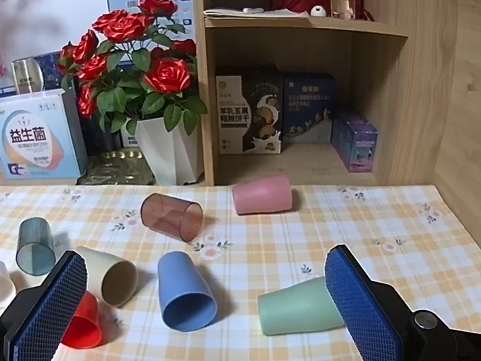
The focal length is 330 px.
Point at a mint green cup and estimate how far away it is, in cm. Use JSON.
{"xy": [296, 307], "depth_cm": 35.6}
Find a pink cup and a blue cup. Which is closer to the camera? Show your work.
Pink cup: pixel (260, 193), depth ≈ 59.7 cm
Blue cup: pixel (185, 293), depth ≈ 37.2 cm
Depths: 37.2 < 59.7
Answer: blue cup
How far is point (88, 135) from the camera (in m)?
0.92
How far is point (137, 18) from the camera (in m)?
0.53
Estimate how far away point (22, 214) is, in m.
0.66
